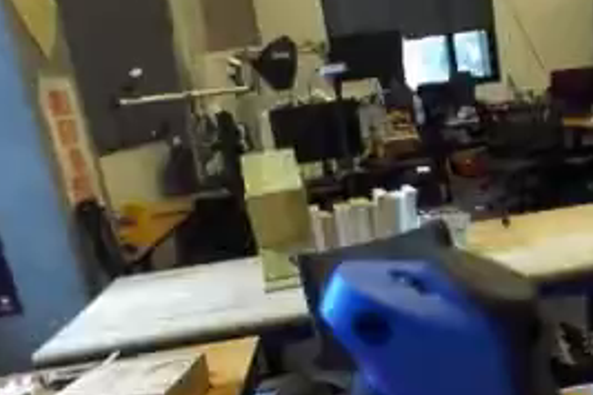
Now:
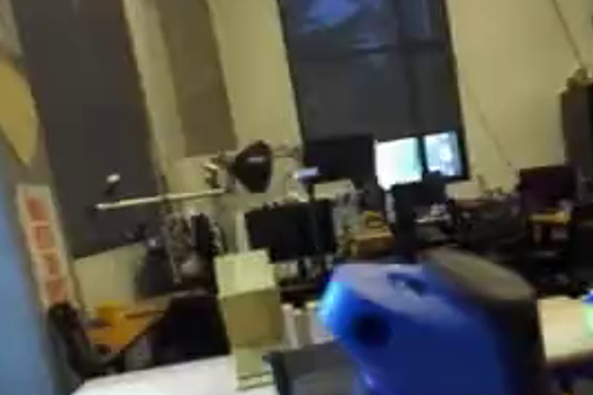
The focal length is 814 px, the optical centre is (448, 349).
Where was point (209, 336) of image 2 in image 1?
[236, 236]
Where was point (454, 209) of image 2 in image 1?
[482, 112]
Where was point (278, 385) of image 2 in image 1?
[306, 287]
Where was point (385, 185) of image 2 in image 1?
[412, 85]
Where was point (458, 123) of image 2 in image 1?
[489, 20]
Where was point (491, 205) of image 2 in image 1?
[521, 108]
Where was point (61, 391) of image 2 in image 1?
[90, 288]
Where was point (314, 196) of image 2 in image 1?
[340, 95]
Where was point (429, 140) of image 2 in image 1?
[458, 38]
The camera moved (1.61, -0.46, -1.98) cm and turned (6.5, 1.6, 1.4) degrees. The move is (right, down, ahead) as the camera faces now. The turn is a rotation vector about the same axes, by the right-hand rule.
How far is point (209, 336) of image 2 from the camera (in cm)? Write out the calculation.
In image 1: (236, 236)
Lens distortion: small
With the camera's turn undone = (236, 236) rotated by (-6.5, -1.6, -1.4) degrees = (212, 334)
Shift in x = 212 - 209 = 3 px, too small to triangulate
Estimated depth ≈ 434.4 cm
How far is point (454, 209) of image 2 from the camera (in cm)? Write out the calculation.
In image 1: (482, 112)
Lens distortion: small
With the camera's turn undone = (482, 112) rotated by (-6.5, -1.6, -1.4) degrees = (454, 209)
Shift in x = 454 - 454 = 0 px, too small to triangulate
Estimated depth ≈ 525.4 cm
